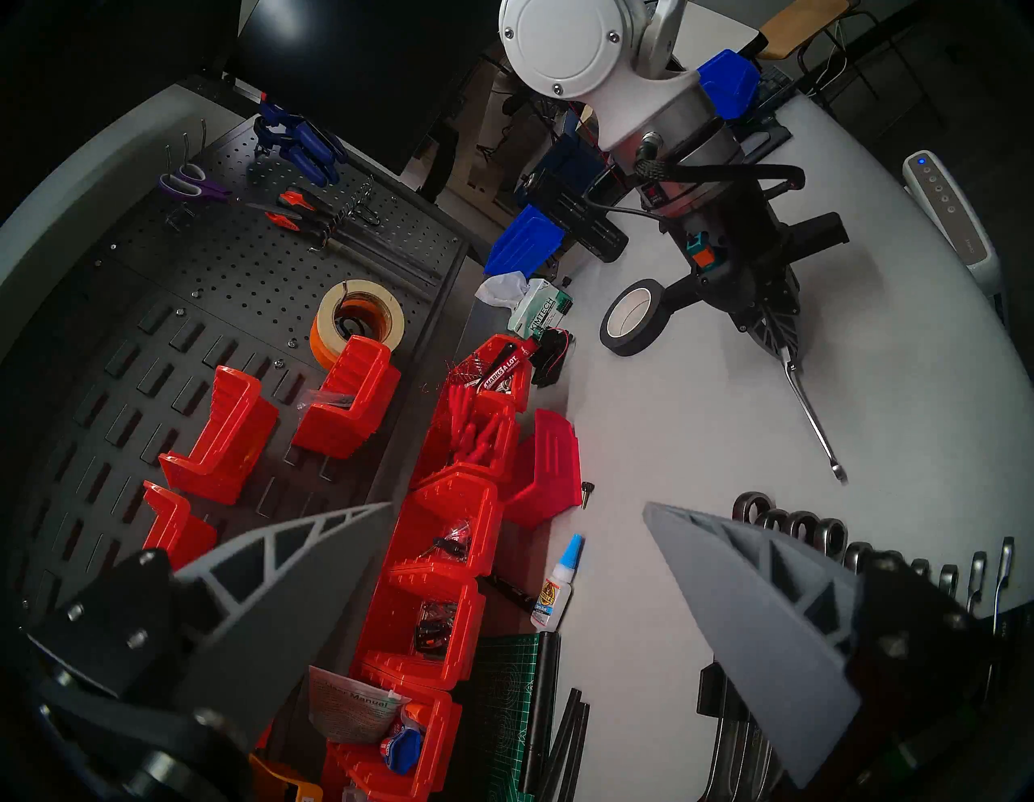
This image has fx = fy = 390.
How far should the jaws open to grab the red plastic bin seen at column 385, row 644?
10.9 cm.
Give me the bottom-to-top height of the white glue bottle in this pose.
2.2 cm.
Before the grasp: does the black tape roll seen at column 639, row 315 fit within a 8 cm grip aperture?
No.
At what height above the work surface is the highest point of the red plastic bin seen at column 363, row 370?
30.8 cm.
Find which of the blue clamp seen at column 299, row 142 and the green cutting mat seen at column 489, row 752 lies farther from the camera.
The blue clamp.
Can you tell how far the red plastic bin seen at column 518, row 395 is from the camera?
51.4 cm.
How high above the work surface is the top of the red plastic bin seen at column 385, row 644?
15.3 cm.
